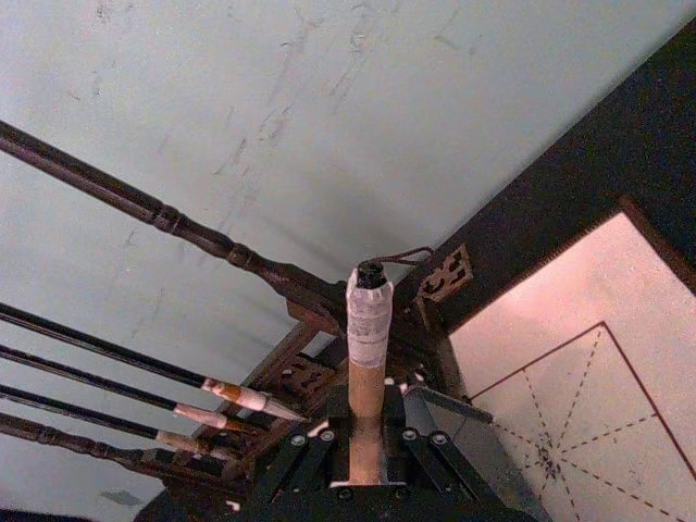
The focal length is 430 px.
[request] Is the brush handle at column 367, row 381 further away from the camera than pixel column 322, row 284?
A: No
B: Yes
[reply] A
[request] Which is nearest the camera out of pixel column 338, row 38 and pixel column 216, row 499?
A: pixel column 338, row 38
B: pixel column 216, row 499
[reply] A
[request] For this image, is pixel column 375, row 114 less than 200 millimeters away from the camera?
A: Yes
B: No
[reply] B
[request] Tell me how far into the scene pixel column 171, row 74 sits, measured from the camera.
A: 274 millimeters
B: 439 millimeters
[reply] A
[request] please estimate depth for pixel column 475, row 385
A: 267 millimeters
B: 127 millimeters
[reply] A
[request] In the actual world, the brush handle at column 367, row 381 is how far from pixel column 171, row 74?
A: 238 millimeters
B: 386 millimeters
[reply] A
